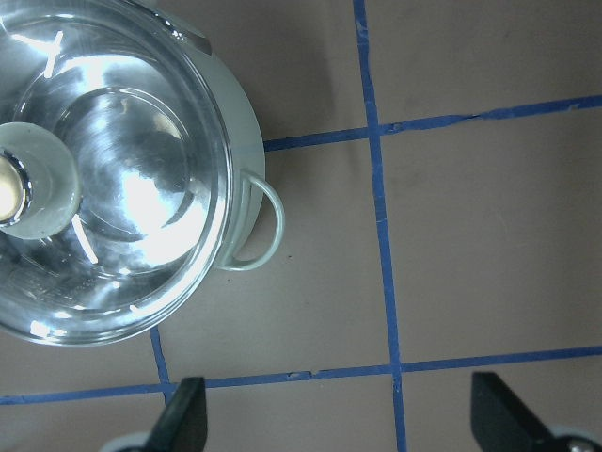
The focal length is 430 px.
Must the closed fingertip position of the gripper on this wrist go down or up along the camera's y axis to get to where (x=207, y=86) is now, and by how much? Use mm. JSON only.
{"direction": "up", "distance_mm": 147}

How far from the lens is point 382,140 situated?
1.312 ft

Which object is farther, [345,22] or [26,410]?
[26,410]

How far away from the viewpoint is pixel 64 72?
342 millimetres

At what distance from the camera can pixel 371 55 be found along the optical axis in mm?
387

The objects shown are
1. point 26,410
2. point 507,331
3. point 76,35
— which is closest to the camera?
point 76,35

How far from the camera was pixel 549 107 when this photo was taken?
384mm

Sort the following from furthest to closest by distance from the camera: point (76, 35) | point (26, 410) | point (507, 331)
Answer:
point (26, 410) > point (507, 331) > point (76, 35)

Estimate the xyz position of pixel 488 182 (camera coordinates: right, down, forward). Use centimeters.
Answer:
(16.8, -3.8, 40.1)

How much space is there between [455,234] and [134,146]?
0.992 feet

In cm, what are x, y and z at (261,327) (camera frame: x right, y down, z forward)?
(-4.6, 10.6, 44.4)

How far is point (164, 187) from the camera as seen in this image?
383 mm

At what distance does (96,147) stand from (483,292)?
38.1 centimetres

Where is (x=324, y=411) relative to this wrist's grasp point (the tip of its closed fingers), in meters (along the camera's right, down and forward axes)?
(0.007, 0.138, 0.298)

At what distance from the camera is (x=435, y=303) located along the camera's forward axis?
42.7 cm

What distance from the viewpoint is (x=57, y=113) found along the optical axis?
1.178 ft

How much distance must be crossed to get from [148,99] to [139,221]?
4.21 inches

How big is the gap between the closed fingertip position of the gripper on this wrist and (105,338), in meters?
0.223

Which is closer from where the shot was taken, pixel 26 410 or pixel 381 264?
pixel 381 264

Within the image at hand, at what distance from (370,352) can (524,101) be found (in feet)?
0.911

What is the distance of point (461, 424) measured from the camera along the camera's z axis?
0.450 meters

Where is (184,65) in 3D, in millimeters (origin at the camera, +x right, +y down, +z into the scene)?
(-78, -101, 277)

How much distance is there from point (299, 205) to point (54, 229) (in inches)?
8.48

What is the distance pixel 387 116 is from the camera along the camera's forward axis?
395 mm

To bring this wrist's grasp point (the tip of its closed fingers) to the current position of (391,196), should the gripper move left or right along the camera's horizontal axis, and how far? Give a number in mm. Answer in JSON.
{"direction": "right", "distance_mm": 69}

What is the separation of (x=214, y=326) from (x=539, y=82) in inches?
15.08
